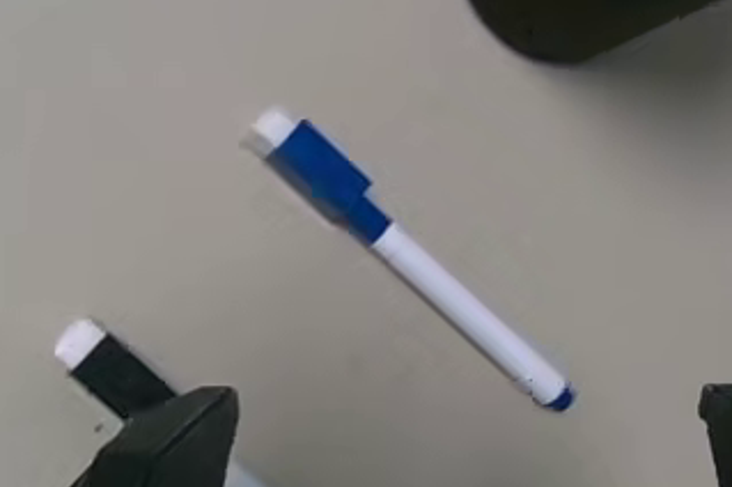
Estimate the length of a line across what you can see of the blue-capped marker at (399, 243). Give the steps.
Actual size ≈ 10.6 cm
Endpoints: (260, 117), (573, 401)
Size in pixels = sqrt((573 - 260)^2 + (401 - 117)^2) = 423 px
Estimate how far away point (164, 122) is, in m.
0.20
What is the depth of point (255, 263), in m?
0.21
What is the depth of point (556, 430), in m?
0.24
